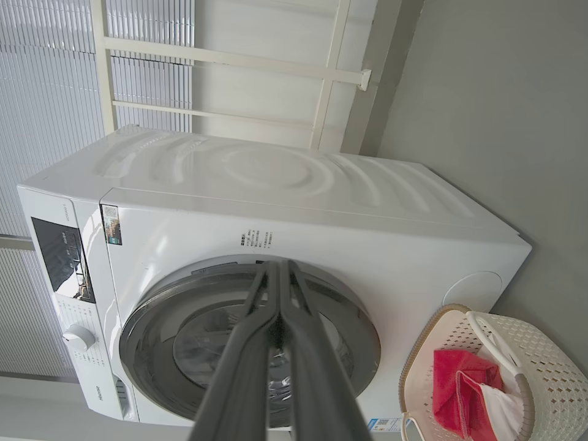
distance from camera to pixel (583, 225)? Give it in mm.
459 millimeters.
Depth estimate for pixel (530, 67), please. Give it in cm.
59.4 centimeters.
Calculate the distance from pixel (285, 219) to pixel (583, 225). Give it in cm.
43.5 centimeters.
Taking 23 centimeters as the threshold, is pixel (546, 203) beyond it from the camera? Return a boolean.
True
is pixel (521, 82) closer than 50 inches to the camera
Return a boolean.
True
